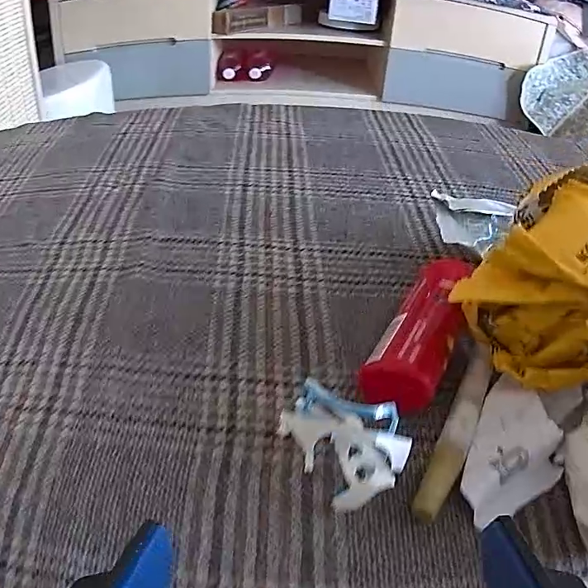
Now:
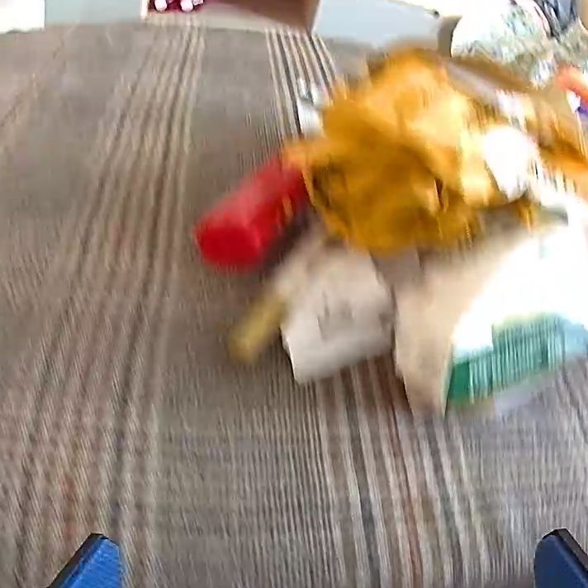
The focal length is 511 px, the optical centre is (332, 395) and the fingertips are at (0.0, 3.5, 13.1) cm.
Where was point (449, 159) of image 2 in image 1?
out of view
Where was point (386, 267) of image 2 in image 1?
[549, 397]
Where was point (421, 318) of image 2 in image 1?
out of view
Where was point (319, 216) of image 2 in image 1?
[481, 350]
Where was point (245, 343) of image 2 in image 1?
[429, 506]
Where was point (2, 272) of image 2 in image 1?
[142, 415]
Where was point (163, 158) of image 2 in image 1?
[296, 274]
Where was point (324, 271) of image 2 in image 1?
[494, 411]
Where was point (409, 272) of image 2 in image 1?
[571, 399]
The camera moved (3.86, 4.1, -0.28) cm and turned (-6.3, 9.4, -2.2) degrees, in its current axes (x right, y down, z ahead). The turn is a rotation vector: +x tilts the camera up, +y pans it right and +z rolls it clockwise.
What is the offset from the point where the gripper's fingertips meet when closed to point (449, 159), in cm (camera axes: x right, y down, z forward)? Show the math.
In image 1: out of view, so can't triangulate
Depth: about 16.9 cm
Right of the camera: about 4.3 cm
Down from the camera: about -8.6 cm
Offset = (right, down, depth) - fingertips = (4.3, -8.6, 16.9) - (0.0, 3.5, 13.1) = (4.3, -12.1, 3.8) cm
Would the fingertips close on that exact spot? no
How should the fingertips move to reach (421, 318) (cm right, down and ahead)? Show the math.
In image 1: out of view, so can't triangulate
Depth: about 19.0 cm
Right of the camera = (x - centre x) * depth / focal length = (421 - 332) * 19.0 / 511 = 3.3 cm
Down from the camera = (y - centre y) * depth / focal length = (318 - 395) * 19.0 / 511 = -2.9 cm
Offset = (right, down, depth) - fingertips = (3.3, -2.9, 19.0) - (0.0, 3.5, 13.1) = (3.3, -6.4, 5.9) cm
Would the fingertips close on that exact spot? no
